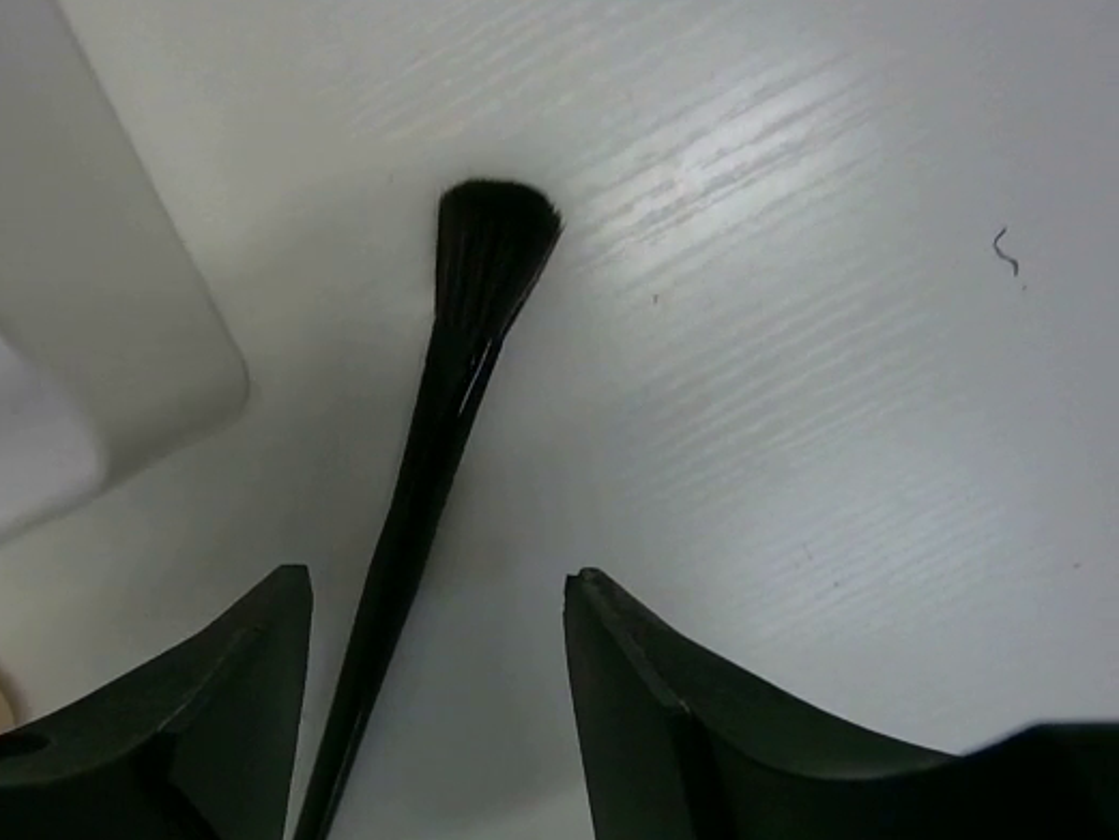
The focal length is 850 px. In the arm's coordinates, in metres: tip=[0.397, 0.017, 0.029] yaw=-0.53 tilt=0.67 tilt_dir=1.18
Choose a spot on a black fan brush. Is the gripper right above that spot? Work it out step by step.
Black fan brush: at (495, 224)
Going straight down, the gripper lands at: (460, 515)
Offset right in the image: about 0.009 m
Offset up in the image: about 0.064 m
Image right, in the arm's axes = (cos(yaw), sin(yaw)) = (cos(-0.53), sin(-0.53)) = (0.863, -0.506)
Image up, in the arm's axes = (-sin(yaw), cos(yaw)) = (0.506, 0.863)
Move = offset right * image right + offset up * image up = 0.009 * (0.863, -0.506) + 0.064 * (0.506, 0.863) = (0.040, 0.051) m
Target = tip + move = (0.397, 0.017) + (0.040, 0.051) = (0.437, 0.068) m
Distance to move = sqrt(0.040^2 + 0.051^2) = 0.065 m
Lined up (within 0.02 m)? 0.065 >= 0.02, so no
